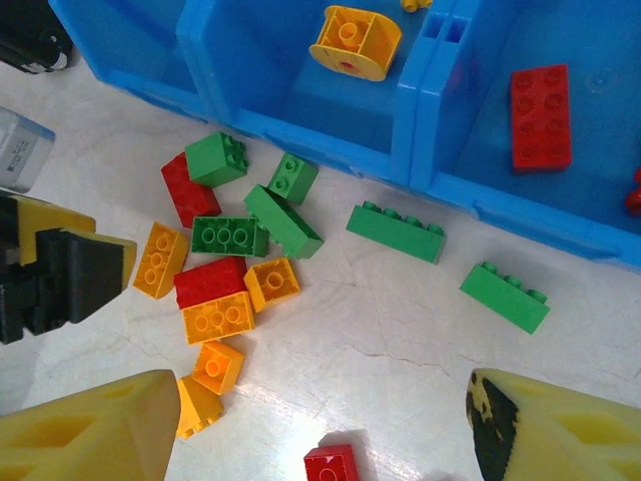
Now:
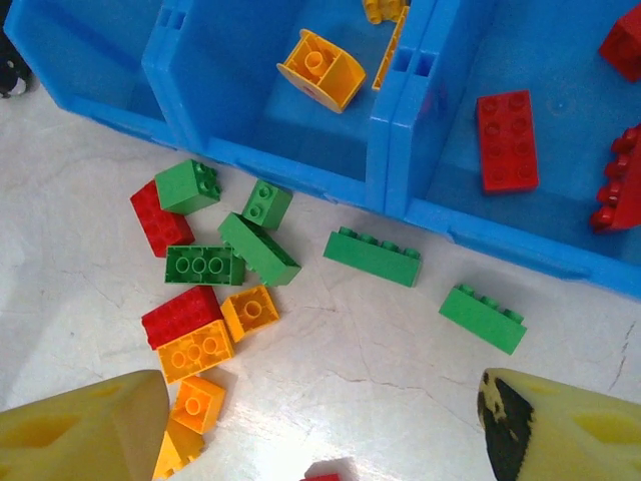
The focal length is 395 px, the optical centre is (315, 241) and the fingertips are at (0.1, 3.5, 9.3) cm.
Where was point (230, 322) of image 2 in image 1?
[253, 292]
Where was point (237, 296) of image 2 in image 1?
[260, 266]
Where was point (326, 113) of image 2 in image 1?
[355, 88]
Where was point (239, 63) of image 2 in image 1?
[270, 33]
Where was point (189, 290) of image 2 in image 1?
[214, 260]
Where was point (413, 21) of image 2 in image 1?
out of view
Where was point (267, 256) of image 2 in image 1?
[291, 228]
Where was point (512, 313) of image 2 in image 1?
[535, 292]
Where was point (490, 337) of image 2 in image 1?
[512, 316]
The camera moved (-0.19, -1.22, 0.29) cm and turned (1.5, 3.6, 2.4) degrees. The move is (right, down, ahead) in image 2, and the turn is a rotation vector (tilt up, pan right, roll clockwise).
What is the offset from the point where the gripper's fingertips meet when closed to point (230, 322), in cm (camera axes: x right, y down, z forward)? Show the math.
In image 1: (253, 292)
Lens distortion: small
Without the rotation = (253, 292) rotated by (-1.5, -3.6, -2.4) degrees = (229, 306)
Parallax in y = 306 − 322 = -16 px
Pixels from centre = 306 − 241 = 65 px
Depth = (focal length × move down − pixels from centre × move ahead) / parallax = (395 × (-1.22) − 65 × 0.29) / (-16) = (-481.9 − 18.85) / (-16) = -500.75 / (-16) = 31.3 cm
Right of the camera = (x − centre x) × depth / focal length = (230 − 315) × 31.3 / 395 = -6.7 cm
Down from the camera = (y − centre y) × depth / focal length = (322 − 241) × 31.3 / 395 = 6.4 cm
Offset = (right, down, depth) − fingertips = (-6.7, 6.4, 31.3) − (0.1, 3.5, 9.3) = (-6.8, 2.9, 22.0) cm
Is that point where the fingertips would close? no
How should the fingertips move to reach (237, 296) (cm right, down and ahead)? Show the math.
In image 1: (260, 266)
Lens distortion: small
Without the rotation = (260, 266) rotated by (-1.5, -3.6, -2.4) degrees = (236, 280)
Parallax in y = 280 − 296 = -16 px
Pixels from centre = 280 − 241 = 39 px
Depth = (focal length × move down − pixels from centre × move ahead) / parallax = (395 × (-1.22) − 39 × 0.29) / (-16) = (-481.9 − 11.31) / (-16) = -493.21 / (-16) = 30.8 cm
Right of the camera = (x − centre x) × depth / focal length = (237 − 315) × 30.8 / 395 = -6.1 cm
Down from the camera = (y − centre y) × depth / focal length = (296 − 241) × 30.8 / 395 = 4.3 cm
Offset = (right, down, depth) − fingertips = (-6.1, 4.3, 30.8) − (0.1, 3.5, 9.3) = (-6.2, 0.8, 21.5) cm
Is that point where the fingertips would close? no
